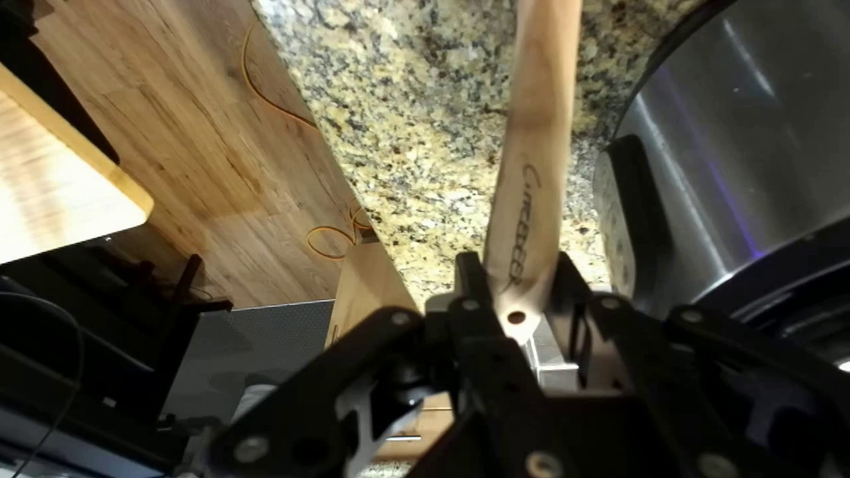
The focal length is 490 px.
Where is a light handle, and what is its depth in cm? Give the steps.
Location: (535, 147)
Edges: (500, 165), (566, 174)
Apparent size = sqrt((566 - 500)^2 + (174 - 165)^2) = 67 px
Actual size: about 2.0 cm
Depth = focal length * actual size / apparent size = 490 * 2.0 / 67 = 14.6 cm
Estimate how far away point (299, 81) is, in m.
0.34
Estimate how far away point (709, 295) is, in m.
0.19
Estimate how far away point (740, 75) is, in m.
0.21
